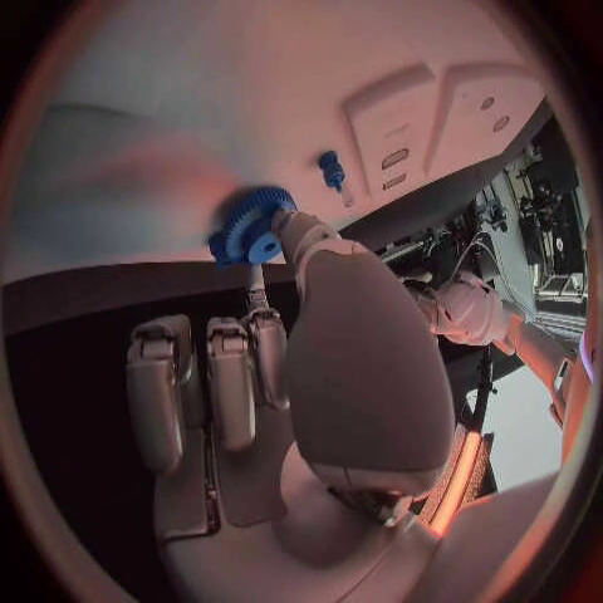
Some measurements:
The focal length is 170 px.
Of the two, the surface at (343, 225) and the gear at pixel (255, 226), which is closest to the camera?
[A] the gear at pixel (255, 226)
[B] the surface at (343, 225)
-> [A]
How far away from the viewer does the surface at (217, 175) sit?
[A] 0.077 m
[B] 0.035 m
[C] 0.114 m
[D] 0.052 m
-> [A]
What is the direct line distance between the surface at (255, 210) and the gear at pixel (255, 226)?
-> 0.013 m.
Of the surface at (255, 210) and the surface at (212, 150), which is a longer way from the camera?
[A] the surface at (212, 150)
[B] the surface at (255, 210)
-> [B]
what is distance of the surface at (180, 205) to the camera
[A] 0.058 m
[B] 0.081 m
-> [B]
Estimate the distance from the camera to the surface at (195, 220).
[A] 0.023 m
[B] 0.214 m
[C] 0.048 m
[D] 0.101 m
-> [D]
